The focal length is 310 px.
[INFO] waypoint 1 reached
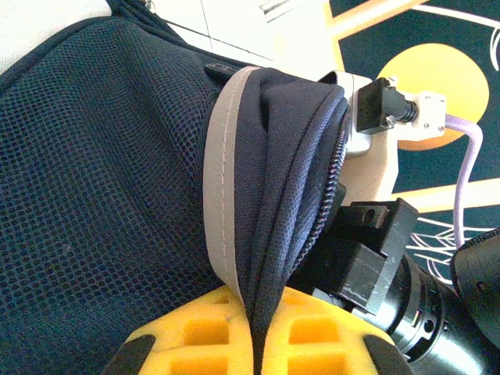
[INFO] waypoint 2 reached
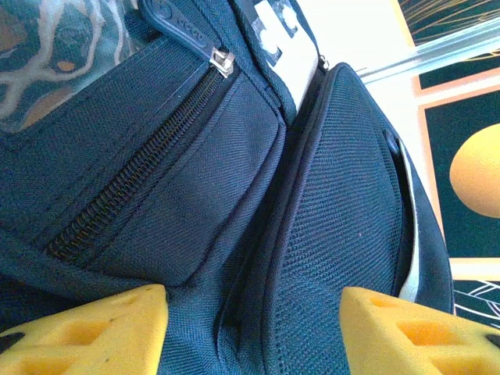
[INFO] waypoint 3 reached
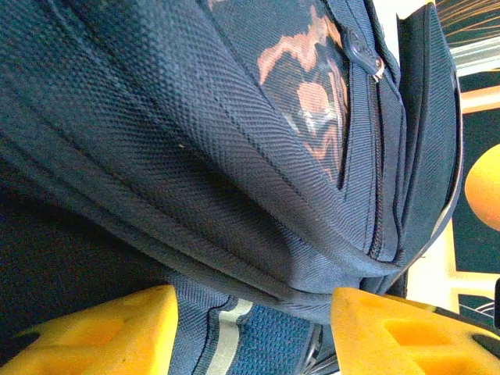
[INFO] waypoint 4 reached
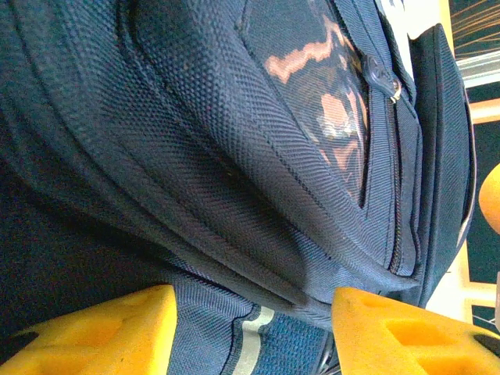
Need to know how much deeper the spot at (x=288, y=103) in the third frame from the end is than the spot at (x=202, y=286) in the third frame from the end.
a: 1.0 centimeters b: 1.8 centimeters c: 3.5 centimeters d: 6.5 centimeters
d

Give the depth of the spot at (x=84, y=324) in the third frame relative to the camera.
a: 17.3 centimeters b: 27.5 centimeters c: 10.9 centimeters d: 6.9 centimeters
d

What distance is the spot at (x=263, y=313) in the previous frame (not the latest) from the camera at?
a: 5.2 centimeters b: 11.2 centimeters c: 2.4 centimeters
b

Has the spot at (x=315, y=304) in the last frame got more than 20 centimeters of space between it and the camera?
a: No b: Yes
a

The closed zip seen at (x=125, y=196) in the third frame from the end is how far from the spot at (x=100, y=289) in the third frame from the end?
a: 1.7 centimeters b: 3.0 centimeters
b

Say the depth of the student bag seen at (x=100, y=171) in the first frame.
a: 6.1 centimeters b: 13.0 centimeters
b

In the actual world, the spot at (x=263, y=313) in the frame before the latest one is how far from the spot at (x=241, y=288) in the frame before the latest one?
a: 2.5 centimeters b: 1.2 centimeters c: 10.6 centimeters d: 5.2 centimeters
a

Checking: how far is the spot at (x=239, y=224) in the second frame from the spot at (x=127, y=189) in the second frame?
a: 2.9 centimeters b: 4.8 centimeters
b

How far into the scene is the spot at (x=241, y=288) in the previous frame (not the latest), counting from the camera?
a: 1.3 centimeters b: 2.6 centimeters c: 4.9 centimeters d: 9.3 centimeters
d

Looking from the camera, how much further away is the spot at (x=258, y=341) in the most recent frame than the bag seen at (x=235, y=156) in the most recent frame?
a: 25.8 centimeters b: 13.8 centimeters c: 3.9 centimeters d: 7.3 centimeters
c

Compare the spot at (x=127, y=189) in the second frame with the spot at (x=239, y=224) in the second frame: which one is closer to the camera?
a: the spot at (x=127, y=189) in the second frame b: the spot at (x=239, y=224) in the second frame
a

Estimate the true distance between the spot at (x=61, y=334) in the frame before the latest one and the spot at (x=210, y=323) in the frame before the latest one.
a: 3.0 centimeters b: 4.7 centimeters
b

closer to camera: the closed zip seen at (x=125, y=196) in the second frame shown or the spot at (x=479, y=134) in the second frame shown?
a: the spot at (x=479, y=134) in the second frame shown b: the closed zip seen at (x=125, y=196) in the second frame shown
b

